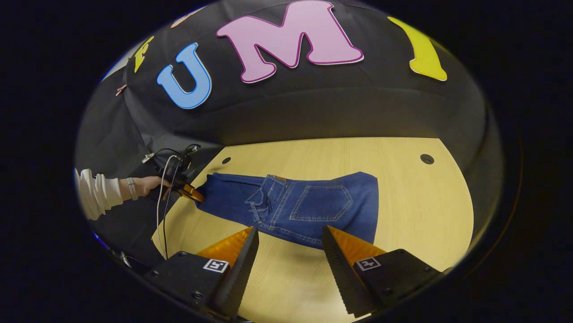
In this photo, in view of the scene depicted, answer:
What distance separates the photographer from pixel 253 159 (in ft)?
1.994

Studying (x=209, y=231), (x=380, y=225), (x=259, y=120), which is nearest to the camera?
(x=380, y=225)

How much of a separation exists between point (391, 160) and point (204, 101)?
0.721 meters

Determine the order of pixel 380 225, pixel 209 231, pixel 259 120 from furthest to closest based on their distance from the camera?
1. pixel 259 120
2. pixel 209 231
3. pixel 380 225

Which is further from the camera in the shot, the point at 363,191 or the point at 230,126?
the point at 230,126

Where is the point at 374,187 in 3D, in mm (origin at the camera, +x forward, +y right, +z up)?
(289, 203, -59)

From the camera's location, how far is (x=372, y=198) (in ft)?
0.887

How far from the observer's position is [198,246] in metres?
0.316

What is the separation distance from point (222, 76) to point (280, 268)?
630 millimetres

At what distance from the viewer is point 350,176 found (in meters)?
0.329

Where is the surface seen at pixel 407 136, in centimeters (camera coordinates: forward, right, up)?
(39.2, 45.4, 12.2)

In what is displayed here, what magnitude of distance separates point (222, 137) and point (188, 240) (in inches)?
21.89

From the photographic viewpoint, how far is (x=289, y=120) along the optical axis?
493 millimetres

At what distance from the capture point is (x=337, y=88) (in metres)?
0.337

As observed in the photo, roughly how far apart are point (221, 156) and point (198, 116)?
29.4 cm

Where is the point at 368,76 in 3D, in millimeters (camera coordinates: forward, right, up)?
(270, 221, 274)

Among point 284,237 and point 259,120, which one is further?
point 259,120

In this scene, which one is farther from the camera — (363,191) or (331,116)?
(331,116)

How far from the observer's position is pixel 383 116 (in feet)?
1.202

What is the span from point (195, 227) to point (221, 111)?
1.674 ft

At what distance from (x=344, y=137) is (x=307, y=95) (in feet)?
0.785

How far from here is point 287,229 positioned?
282mm

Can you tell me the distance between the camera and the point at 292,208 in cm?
31.7
